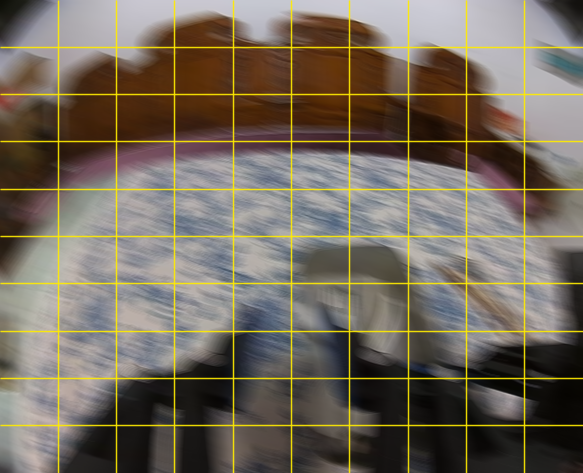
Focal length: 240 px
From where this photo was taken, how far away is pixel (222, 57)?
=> about 90.3 cm
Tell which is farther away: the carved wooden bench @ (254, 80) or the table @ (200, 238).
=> the carved wooden bench
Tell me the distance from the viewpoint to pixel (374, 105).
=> about 105.7 cm
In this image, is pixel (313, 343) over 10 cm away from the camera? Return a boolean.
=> true
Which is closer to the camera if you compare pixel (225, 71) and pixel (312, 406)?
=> pixel (312, 406)
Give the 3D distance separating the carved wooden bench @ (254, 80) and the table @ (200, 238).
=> about 101.1 cm
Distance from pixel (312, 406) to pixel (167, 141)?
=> about 122.8 cm
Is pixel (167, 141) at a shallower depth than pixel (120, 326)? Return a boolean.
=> false
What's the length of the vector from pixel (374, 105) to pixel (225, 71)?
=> about 77.1 cm
